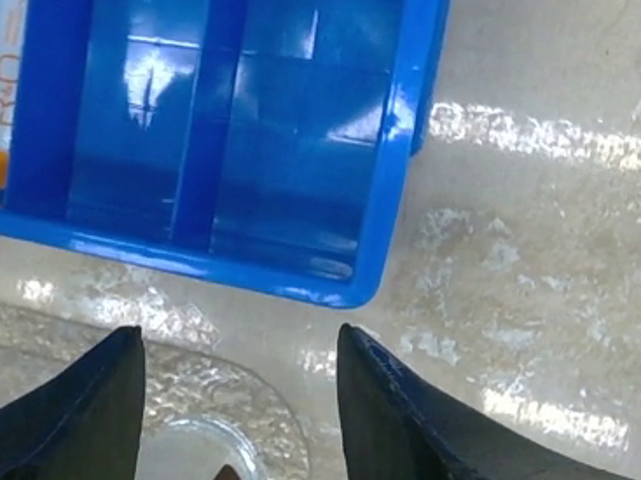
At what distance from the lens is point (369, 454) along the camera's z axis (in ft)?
0.354

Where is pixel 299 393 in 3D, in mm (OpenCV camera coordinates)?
(-11, 79, 354)

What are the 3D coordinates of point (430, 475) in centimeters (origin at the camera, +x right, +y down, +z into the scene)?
(1.2, 2.5, 7.5)

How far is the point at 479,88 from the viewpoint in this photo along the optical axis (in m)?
0.330

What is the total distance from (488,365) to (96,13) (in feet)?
0.869

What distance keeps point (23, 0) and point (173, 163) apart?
10.9 cm

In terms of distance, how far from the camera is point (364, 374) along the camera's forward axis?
0.115 meters

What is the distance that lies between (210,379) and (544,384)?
166 millimetres

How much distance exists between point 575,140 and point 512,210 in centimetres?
4.1

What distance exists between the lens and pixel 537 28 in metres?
0.325

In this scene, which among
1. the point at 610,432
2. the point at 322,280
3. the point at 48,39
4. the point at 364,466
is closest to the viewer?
the point at 364,466

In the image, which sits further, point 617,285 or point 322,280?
point 617,285

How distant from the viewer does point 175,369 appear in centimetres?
36.3

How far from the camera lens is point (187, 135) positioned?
0.958 ft

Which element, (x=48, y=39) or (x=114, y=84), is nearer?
(x=48, y=39)

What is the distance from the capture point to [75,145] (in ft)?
1.169

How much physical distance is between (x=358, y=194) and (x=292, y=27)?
0.087 meters

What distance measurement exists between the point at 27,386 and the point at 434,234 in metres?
0.214

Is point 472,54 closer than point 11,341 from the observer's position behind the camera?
Yes

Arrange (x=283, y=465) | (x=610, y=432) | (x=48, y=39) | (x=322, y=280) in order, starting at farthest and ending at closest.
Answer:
(x=283, y=465)
(x=610, y=432)
(x=48, y=39)
(x=322, y=280)

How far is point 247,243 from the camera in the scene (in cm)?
34.6

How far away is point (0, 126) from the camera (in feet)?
1.071

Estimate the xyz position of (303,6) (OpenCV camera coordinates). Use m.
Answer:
(-0.009, -0.112, 0.333)
